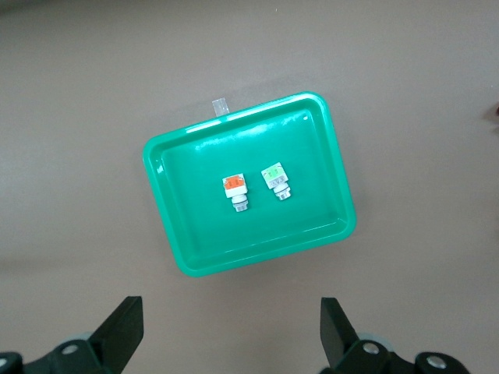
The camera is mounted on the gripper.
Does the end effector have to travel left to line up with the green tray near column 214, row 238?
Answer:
yes
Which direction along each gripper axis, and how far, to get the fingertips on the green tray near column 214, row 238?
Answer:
6.2 cm left, 6.3 cm down, 40.0 cm forward
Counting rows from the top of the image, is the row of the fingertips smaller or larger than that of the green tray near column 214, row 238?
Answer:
larger
